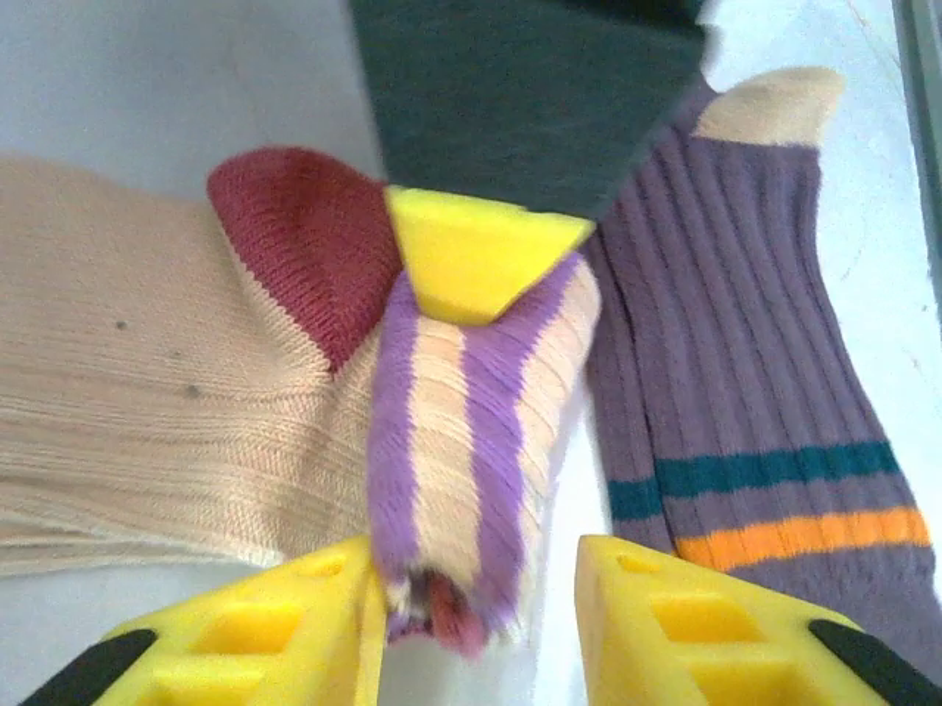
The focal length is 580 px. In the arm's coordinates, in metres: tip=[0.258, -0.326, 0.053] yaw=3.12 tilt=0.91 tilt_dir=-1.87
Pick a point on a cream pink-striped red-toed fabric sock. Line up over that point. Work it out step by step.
Cream pink-striped red-toed fabric sock: pixel (164, 399)
Going straight down, the gripper lands at: (481, 567)
Gap right in the picture ≈ -0.058 m
Gap up in the picture ≈ 0.033 m
Picture right, in the arm's axes = (cos(yaw), sin(yaw)) = (cos(3.12), sin(3.12)) = (-1.000, 0.022)
Picture up, in the arm's axes = (-sin(yaw), cos(yaw)) = (-0.022, -1.000)
Move = gap right × picture right + gap up × picture up = -0.058 × (-1.000, 0.022) + 0.033 × (-0.022, -1.000) = (0.057, -0.034) m
New position = tip + move = (0.258, -0.326) + (0.057, -0.034) = (0.315, -0.360) m
Distance to move = √(0.057² + (-0.034)²) = 0.066 m
Lined up before moving (within 0.02 m)? 0.066 ≥ 0.02, so no
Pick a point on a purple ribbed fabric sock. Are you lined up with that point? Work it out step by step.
Purple ribbed fabric sock: pixel (736, 355)
Going straight down, the gripper lands at: (481, 567)
Gap right in the picture ≈ 0.087 m
Gap up in the picture ≈ 0.060 m
Picture right, in the arm's axes = (cos(yaw), sin(yaw)) = (cos(3.12), sin(3.12)) = (-1.000, 0.022)
Picture up, in the arm's axes = (-sin(yaw), cos(yaw)) = (-0.022, -1.000)
Move = gap right × picture right + gap up × picture up = 0.087 × (-1.000, 0.022) + 0.060 × (-0.022, -1.000) = (-0.088, -0.058) m
New position = tip + move = (0.258, -0.326) + (-0.088, -0.058) = (0.170, -0.384) m
Distance to move = √((-0.088)² + (-0.058)²) = 0.105 m
Lined up (within 0.02 m)? 0.105 ≥ 0.02, so no
